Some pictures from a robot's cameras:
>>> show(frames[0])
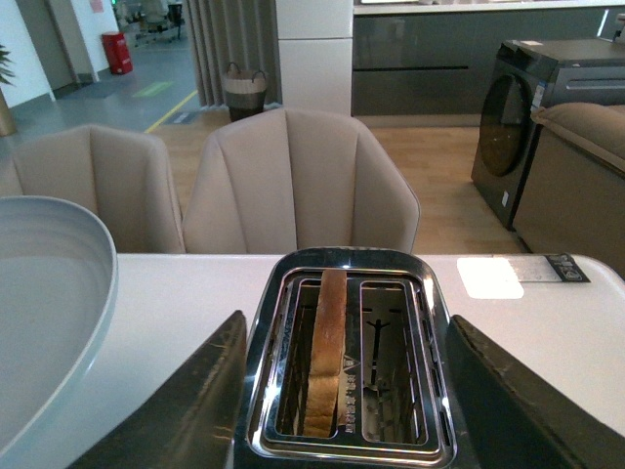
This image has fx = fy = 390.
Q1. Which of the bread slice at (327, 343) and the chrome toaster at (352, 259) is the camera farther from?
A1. chrome toaster

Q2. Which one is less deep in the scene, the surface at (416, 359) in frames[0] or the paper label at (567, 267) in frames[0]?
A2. surface at (416, 359) in frames[0]

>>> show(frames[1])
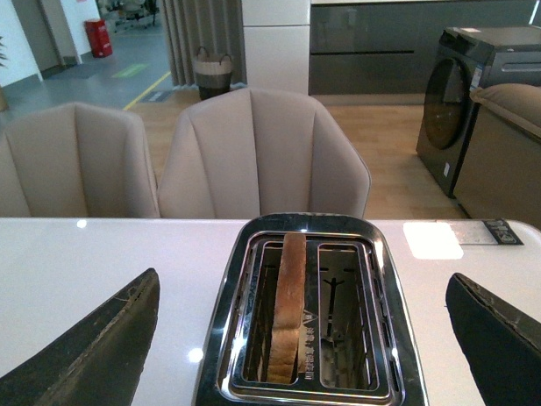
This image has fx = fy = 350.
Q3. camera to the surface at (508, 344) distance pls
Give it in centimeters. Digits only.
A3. 7.6

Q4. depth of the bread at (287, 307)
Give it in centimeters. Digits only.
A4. 23.9

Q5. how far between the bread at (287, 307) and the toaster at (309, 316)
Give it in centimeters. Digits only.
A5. 3.8

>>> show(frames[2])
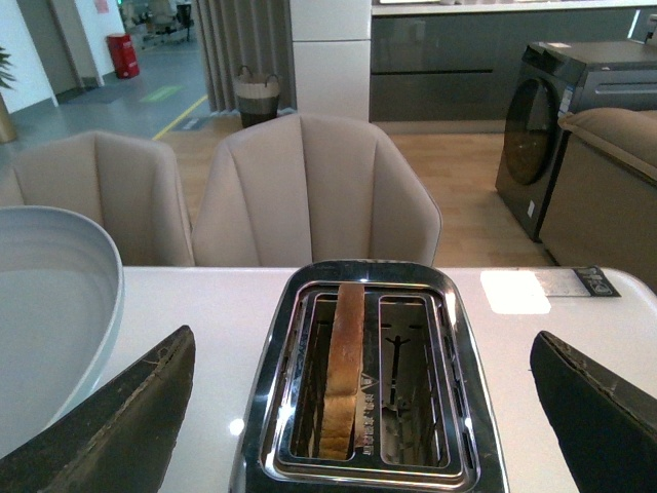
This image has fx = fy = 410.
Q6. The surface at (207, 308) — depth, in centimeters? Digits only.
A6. 62.9

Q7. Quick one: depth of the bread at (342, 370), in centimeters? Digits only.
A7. 23.9

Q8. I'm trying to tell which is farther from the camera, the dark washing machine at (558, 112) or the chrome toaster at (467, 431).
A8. dark washing machine

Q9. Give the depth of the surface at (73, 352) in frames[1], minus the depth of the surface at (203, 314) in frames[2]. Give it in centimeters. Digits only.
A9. -55.0

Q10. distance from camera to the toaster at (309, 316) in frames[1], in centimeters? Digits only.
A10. 26.8

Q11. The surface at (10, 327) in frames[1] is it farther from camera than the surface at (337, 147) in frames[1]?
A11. nope

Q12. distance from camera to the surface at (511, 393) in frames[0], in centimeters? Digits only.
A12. 7.1

